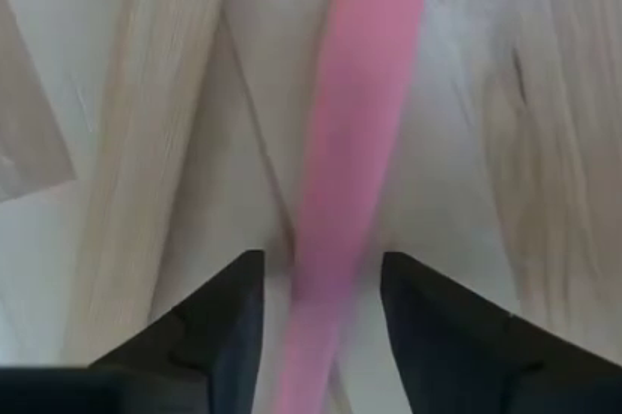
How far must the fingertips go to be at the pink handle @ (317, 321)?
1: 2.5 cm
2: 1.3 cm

2

